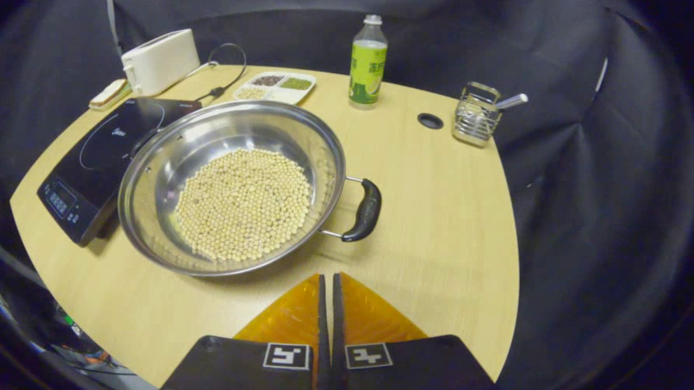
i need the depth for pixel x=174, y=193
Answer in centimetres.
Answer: around 28.0 centimeters
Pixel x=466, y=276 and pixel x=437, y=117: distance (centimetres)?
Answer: around 36.9 centimeters
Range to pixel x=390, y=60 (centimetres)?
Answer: around 61.4 centimeters
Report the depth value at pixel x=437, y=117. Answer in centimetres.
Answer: around 47.8 centimeters
